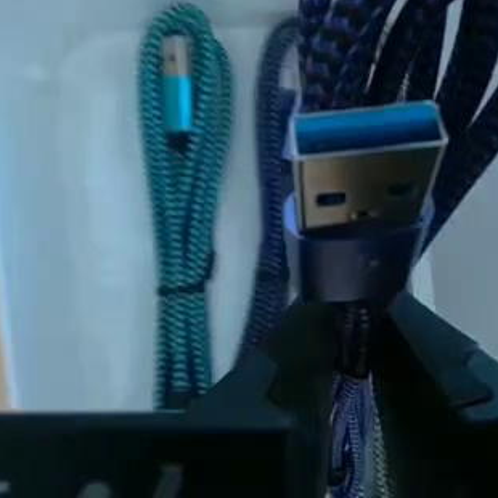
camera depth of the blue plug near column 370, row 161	6 cm
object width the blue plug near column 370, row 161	2 cm
